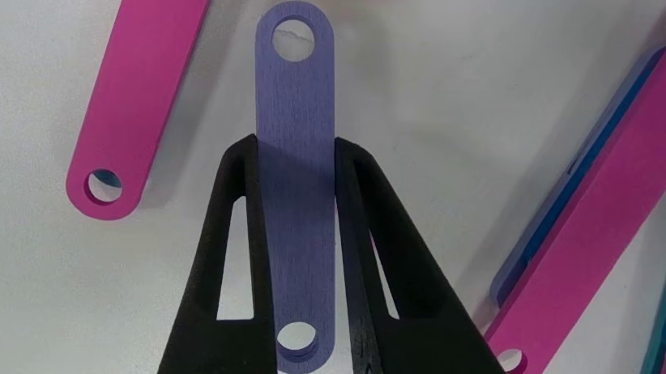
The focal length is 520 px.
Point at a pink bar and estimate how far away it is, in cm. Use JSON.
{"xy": [156, 48], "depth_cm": 12.8}
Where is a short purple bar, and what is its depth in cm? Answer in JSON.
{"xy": [294, 88], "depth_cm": 12.0}
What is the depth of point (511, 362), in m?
0.156
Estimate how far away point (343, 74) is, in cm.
14.3
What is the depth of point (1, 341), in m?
0.155
